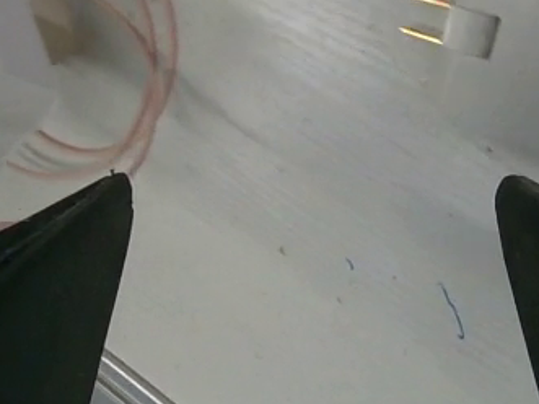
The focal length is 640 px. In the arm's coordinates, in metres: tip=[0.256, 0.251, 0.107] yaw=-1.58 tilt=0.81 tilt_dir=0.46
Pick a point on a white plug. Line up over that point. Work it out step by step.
White plug: pixel (531, 43)
Where the gripper would land: (431, 122)
Offset right in the picture: about 0.035 m
Offset up in the picture: about 0.030 m
Picture right, in the arm's axes = (cos(yaw), sin(yaw)) = (cos(-1.58), sin(-1.58)) = (-0.009, -1.000)
Picture up, in the arm's axes = (-sin(yaw), cos(yaw)) = (1.000, -0.009)
Move = offset right * picture right + offset up * picture up = 0.035 * (-0.009, -1.000) + 0.030 * (1.000, -0.009) = (0.030, -0.035) m
New position = tip + move = (0.256, 0.251) + (0.030, -0.035) = (0.286, 0.216) m
Length of the move = sqrt(0.030^2 + (-0.035)^2) = 0.046 m
Lined up before the move (within 0.02 m)? 0.046 >= 0.02, so no
